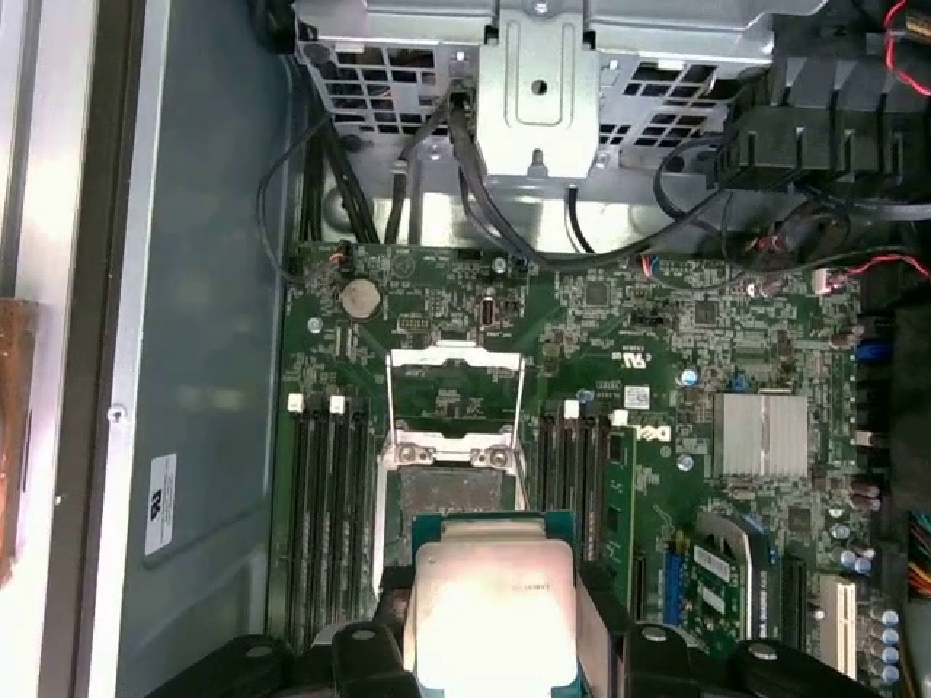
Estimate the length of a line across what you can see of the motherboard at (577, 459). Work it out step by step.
True span ≈ 30.2 cm
Opposite edges: (276, 439), (856, 479)
Span in the image = √((856 − 276)² + (479 − 439)²) = 581 px
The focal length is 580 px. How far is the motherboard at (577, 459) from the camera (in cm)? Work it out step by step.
Depth = focal length × true span / span in the image = 580 × 30.2 / 581 = 30.1 cm
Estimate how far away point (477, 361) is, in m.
0.253
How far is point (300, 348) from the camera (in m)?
0.299
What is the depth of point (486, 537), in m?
0.156
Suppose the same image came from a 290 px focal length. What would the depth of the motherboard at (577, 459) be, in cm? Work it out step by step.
Depth = focal length × true span / span in the image = 290 × 30.2 / 581 = 15.1 cm
